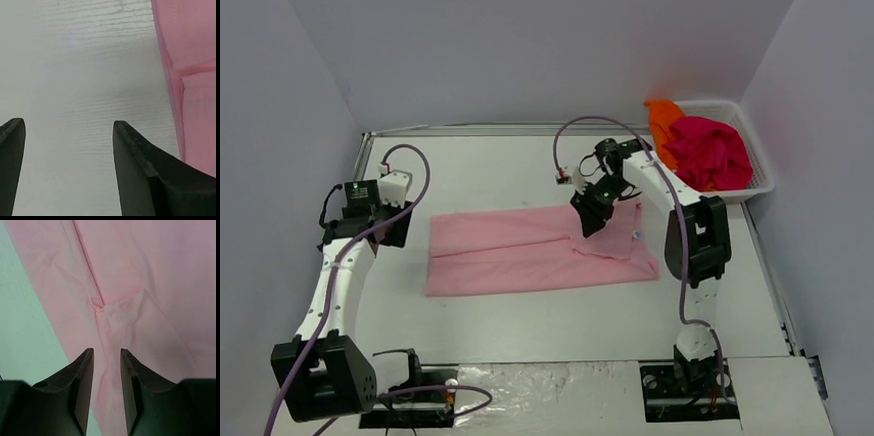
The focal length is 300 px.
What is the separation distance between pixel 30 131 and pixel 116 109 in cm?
9.3

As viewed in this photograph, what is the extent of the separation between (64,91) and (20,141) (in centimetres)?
14.4

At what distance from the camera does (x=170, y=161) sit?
3.71 inches

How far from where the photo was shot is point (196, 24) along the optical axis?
0.258 m

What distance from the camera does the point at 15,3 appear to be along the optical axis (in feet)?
0.909

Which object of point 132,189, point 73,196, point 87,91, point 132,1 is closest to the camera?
point 132,189

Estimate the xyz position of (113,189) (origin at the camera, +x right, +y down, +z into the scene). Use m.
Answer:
(0.004, 0.081, 0.308)

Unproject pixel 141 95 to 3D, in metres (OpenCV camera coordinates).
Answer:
(0.030, -0.012, 0.280)

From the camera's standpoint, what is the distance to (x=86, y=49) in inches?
10.93

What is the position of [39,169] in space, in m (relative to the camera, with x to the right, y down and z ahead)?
(-0.073, 0.064, 0.316)

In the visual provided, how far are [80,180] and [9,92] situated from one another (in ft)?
0.379

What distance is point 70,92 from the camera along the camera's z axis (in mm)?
290

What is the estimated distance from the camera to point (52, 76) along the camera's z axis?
289mm

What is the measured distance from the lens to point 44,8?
0.274 m

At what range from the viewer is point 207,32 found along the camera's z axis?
25.8 centimetres

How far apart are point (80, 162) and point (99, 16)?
0.143 metres

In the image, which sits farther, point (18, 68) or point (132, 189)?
point (18, 68)

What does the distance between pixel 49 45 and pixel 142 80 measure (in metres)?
0.094

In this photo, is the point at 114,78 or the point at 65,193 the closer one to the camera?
the point at 114,78

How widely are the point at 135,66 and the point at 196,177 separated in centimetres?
20.3

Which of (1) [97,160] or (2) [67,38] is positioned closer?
(2) [67,38]

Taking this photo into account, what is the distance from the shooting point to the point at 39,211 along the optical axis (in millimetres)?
328

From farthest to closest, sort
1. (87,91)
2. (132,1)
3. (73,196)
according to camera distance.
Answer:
(73,196)
(87,91)
(132,1)
